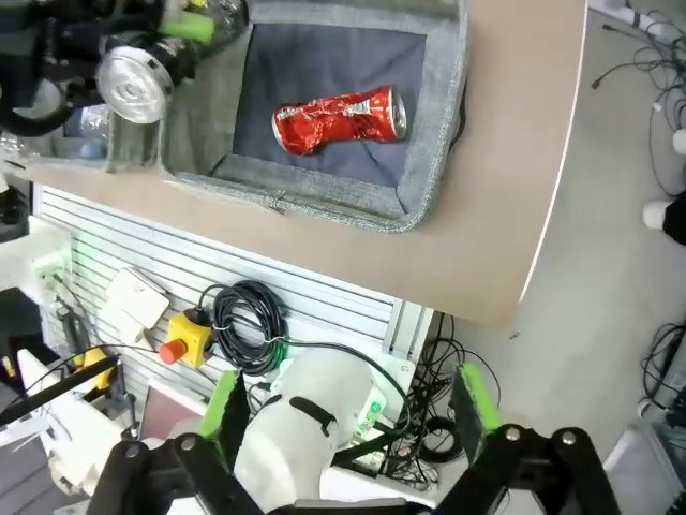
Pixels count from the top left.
* **pixel (14, 259) observed depth:** 67.8 cm
* **which farther pixel (346, 273) or pixel (588, 207):** pixel (588, 207)
* **pixel (433, 129) camera range:** 35.2 cm
* **depth at pixel (10, 210):** 160.8 cm
* **estimated depth of pixel (472, 230):** 37.7 cm
* **pixel (433, 129)–pixel (588, 207) distance:** 94.3 cm
* **estimated depth of pixel (572, 245):** 106.0 cm
